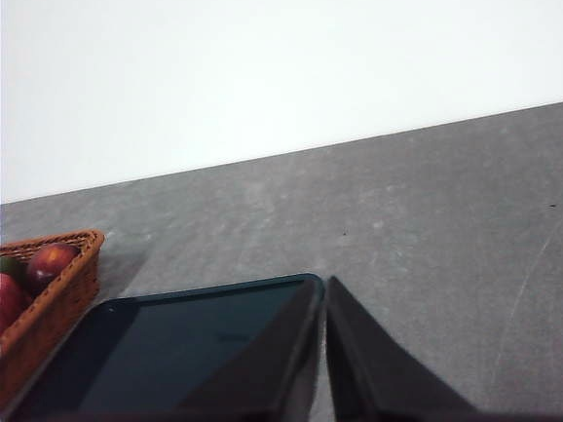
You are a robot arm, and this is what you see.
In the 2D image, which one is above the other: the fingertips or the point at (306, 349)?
the fingertips
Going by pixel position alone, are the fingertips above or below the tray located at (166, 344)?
above
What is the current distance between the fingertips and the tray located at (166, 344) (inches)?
13.7
